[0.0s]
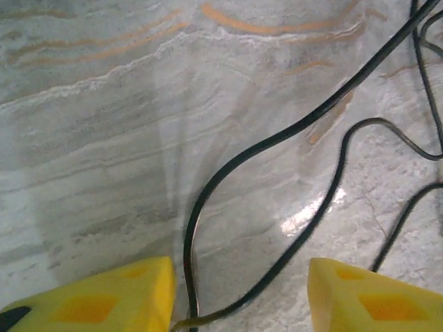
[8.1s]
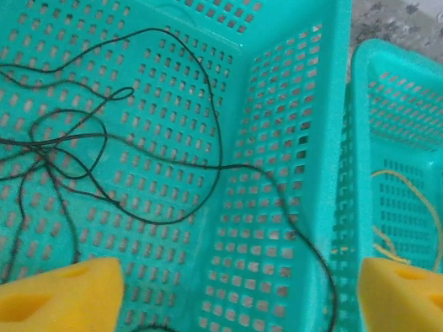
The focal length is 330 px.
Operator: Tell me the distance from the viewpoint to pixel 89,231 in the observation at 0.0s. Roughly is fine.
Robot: 88 mm.
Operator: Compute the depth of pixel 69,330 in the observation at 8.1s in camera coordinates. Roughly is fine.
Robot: 70 mm.
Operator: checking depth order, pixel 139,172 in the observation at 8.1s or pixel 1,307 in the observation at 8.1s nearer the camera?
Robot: Pixel 1,307 in the observation at 8.1s.
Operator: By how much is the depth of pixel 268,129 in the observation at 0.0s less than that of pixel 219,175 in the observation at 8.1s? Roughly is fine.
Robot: 179 mm.
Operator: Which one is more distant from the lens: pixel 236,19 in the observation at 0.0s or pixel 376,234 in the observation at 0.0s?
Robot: Pixel 376,234 in the observation at 0.0s.
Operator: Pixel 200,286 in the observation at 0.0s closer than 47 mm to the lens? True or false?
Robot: False.
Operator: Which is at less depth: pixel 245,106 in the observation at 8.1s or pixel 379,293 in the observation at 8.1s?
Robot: Pixel 379,293 in the observation at 8.1s.
